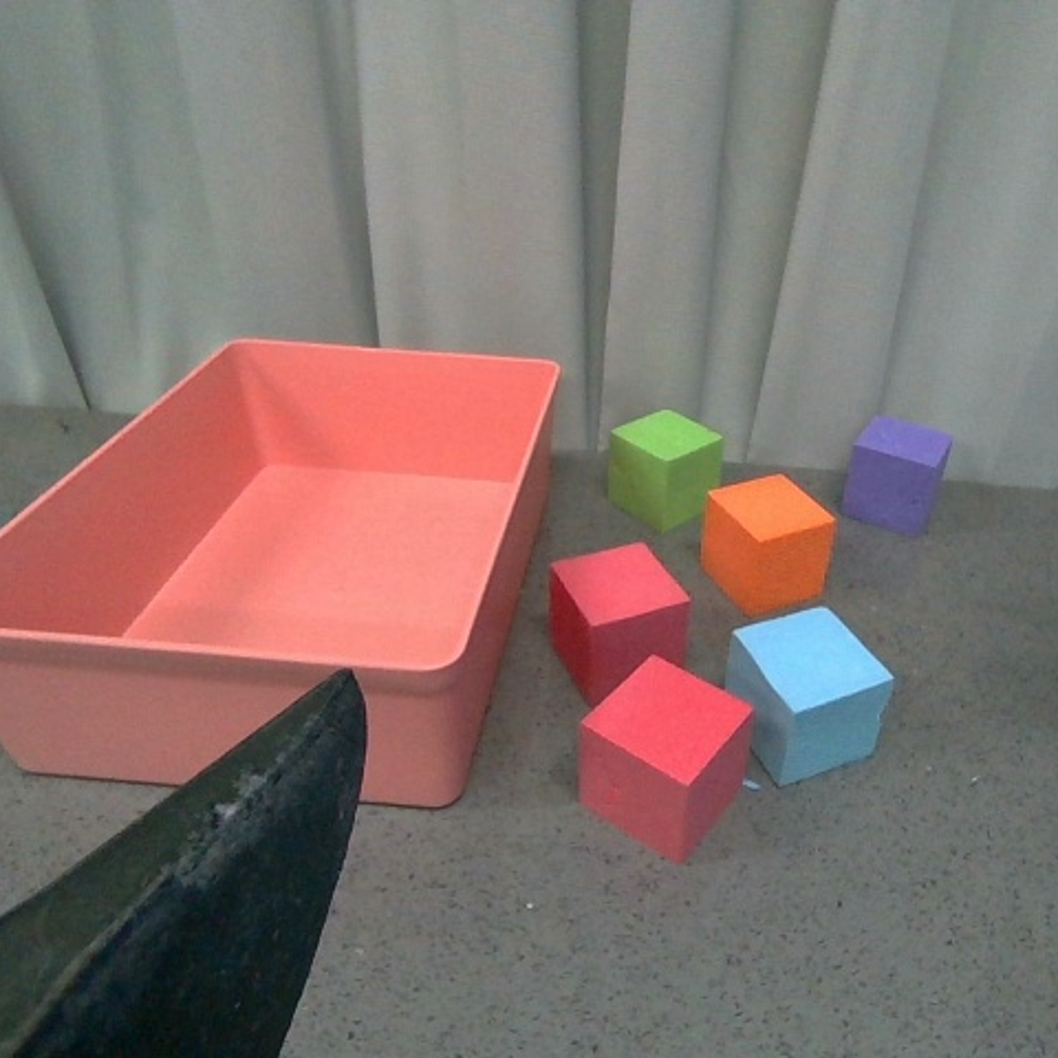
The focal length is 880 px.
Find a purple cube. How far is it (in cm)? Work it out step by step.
Location: (898, 457)
Edges: (880, 525), (909, 423)
Apparent span = √((909 − 880)² + (525 − 423)²) = 106 px
Actual span ≈ 8.0 cm
Depth = focal length × actual span ÷ apparent span = 880 × 8.0 ÷ 106 = 66.4 cm
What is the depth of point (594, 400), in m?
0.730
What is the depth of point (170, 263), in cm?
70.4
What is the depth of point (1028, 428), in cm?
70.1
